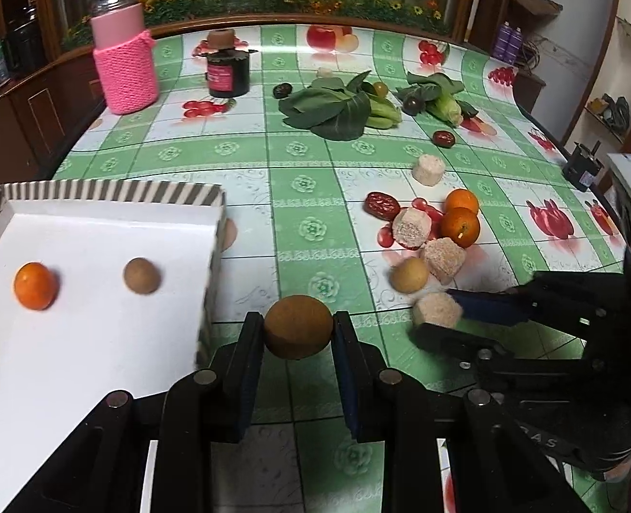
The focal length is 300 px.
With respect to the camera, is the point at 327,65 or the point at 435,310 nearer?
the point at 435,310

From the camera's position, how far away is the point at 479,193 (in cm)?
26.7

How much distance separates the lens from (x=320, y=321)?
4.32 inches

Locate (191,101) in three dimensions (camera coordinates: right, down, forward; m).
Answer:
(-0.158, -0.199, 0.322)

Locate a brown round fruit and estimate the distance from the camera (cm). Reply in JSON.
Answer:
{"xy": [298, 326], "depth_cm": 10.6}

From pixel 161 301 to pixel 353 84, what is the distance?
32.4 centimetres

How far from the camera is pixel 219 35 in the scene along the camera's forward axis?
26.5 centimetres

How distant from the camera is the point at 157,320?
153mm

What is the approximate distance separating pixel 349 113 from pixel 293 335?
25.6 centimetres

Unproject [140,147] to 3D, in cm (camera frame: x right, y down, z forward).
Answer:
(-18.1, -11.3, 25.5)

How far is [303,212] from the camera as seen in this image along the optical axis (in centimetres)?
22.2

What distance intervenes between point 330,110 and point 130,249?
0.233 meters

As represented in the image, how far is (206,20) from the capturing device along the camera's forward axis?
0.776 meters

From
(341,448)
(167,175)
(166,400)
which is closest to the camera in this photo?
(166,400)

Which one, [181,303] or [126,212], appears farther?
[126,212]

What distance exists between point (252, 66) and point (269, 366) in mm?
441

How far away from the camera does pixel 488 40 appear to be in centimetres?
102.3

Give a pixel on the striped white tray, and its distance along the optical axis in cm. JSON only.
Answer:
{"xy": [118, 192], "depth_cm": 17.3}

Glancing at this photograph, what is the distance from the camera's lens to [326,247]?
8.10 inches
